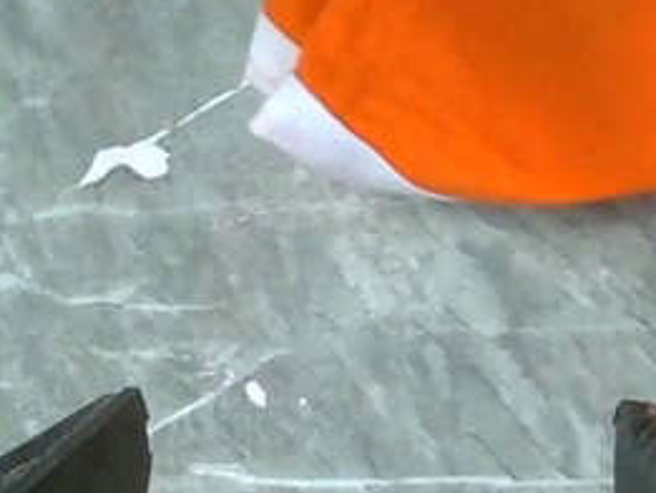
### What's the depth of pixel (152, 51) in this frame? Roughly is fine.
34 cm.

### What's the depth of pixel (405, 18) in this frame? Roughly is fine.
27 cm.

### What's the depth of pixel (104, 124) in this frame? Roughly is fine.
35 cm.

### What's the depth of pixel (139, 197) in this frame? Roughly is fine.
34 cm.

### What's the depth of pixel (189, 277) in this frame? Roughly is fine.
33 cm.

